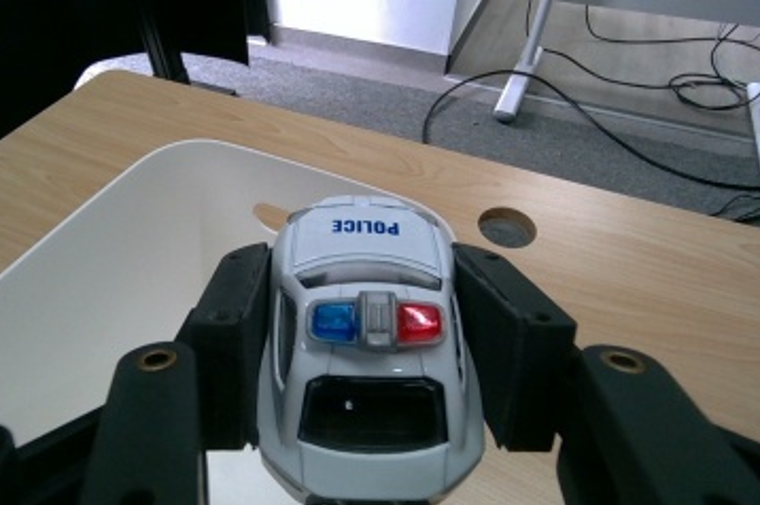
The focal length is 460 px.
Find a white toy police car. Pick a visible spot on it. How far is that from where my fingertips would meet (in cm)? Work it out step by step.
Where the fingertips would meet: at (356, 289), depth: about 11.2 cm
White toy police car: at (372, 416), depth: about 7.9 cm
Forward = object depth - fingertip depth = 7.9 - 11.2 = -3.3 cm
Right of the fingertips: about 0.0 cm
Down from the fingertips: about 1.9 cm
Total distance = sqrt(forward^2 + right^2 + down^2) = sqrt((-3.3)^2 + 0.0^2 + 1.9^2) = 3.8 cm
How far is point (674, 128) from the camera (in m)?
1.49
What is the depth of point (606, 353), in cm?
7.0
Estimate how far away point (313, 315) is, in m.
0.08
